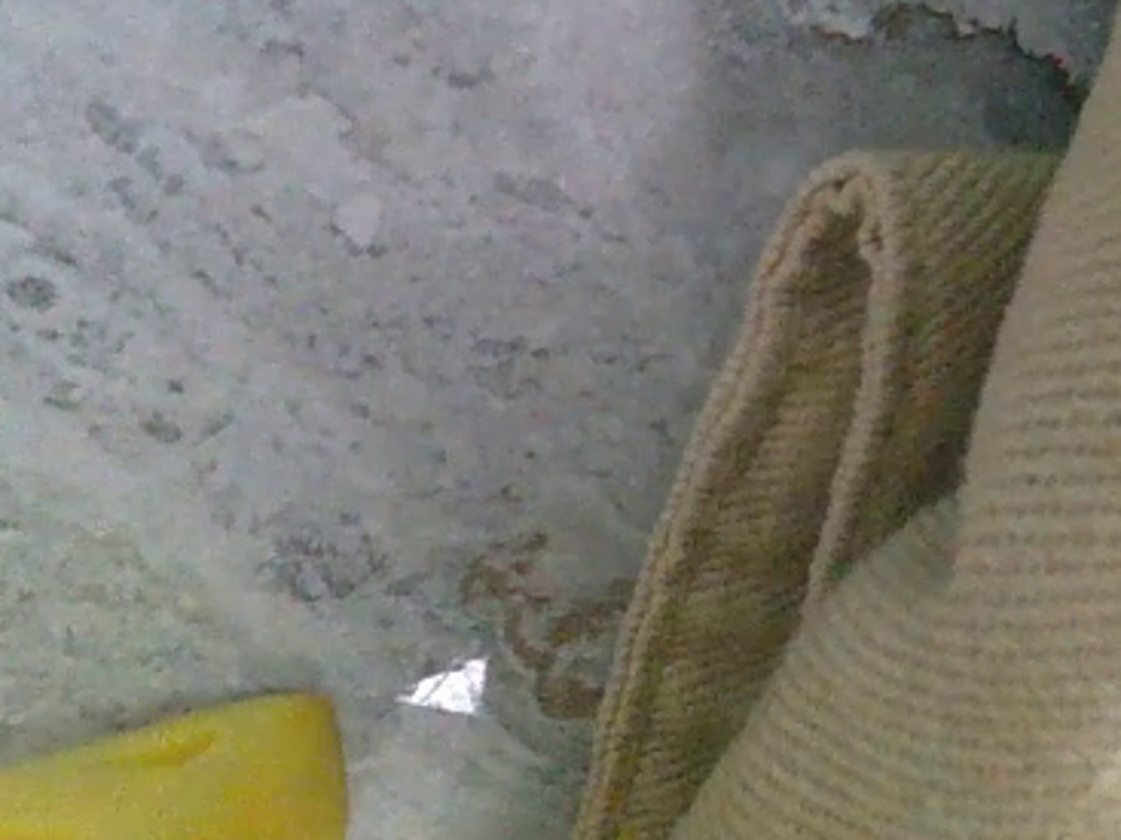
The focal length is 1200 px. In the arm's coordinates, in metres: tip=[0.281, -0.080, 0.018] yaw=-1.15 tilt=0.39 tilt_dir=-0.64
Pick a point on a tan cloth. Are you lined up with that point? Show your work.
Tan cloth: at (933, 823)
Going straight down, the gripper lands at: (743, 742)
Offset right in the image ~ 0.002 m
Offset up in the image ~ 0.012 m, after correcting for the viewing angle (in raw pixels, the point is below the landing spot)
Image right, in the arm's axes = (cos(yaw), sin(yaw)) = (cos(-1.15), sin(-1.15)) = (0.408, -0.913)
Image up, in the arm's axes = (-sin(yaw), cos(yaw)) = (0.913, 0.408)
Move = offset right * image right + offset up * image up = 0.002 * (0.408, -0.913) + 0.012 * (0.913, 0.408) = (0.012, 0.003) m
Goal = tip + move = (0.281, -0.080) + (0.012, 0.003) = (0.293, -0.077) m
Distance to move = sqrt(0.012**2 + 0.003**2) = 0.012 m
Lined up (within 0.02 m)? 0.012 < 0.02, so yes
